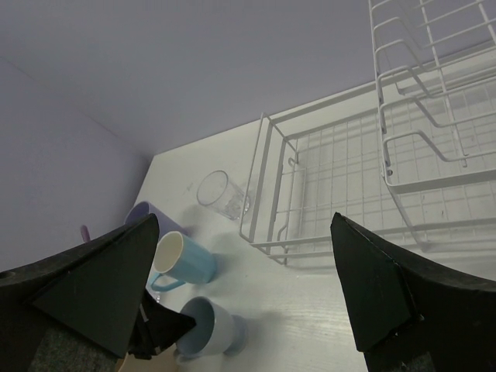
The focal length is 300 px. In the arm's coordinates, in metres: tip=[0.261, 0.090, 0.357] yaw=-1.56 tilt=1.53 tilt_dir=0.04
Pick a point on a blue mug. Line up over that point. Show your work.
Blue mug: at (181, 260)
Going straight down, the gripper lands at: (411, 338)
Gap right in the image ≈ -0.326 m
Gap up in the image ≈ 0.146 m
Image right, in the arm's axes = (cos(yaw), sin(yaw)) = (cos(-1.56), sin(-1.56)) = (0.011, -1.000)
Image up, in the arm's axes = (-sin(yaw), cos(yaw)) = (1.000, 0.011)
Move = gap right × image right + gap up × image up = -0.326 × (0.011, -1.000) + 0.146 × (1.000, 0.011) = (0.142, 0.328) m
Goal = tip + move = (0.261, 0.090) + (0.142, 0.328) = (0.403, 0.418) m
Distance to move = √(0.142² + 0.328²) = 0.357 m
Lined up to begin with (within 0.02 m)? 0.357 ≥ 0.02, so no
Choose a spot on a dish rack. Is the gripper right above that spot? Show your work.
Dish rack: at (404, 163)
Going straight down, the gripper lands at: (411, 338)
Gap right in the image ≈ 0.064 m (as if seen from straight overhead; perspective puts the point's pixel left of the landing spot)
Gap up in the image ≈ 0.260 m
Image right, in the arm's axes = (cos(yaw), sin(yaw)) = (cos(-1.56), sin(-1.56)) = (0.011, -1.000)
Image up, in the arm's axes = (-sin(yaw), cos(yaw)) = (1.000, 0.011)
Move = gap right × image right + gap up × image up = 0.064 × (0.011, -1.000) + 0.260 × (1.000, 0.011) = (0.261, -0.061) m
Goal = tip + move = (0.261, 0.090) + (0.261, -0.061) = (0.522, 0.029) m
Distance to move = √(0.261² + (-0.061)²) = 0.268 m
Lined up (within 0.02 m)? 0.268 ≥ 0.02, so no
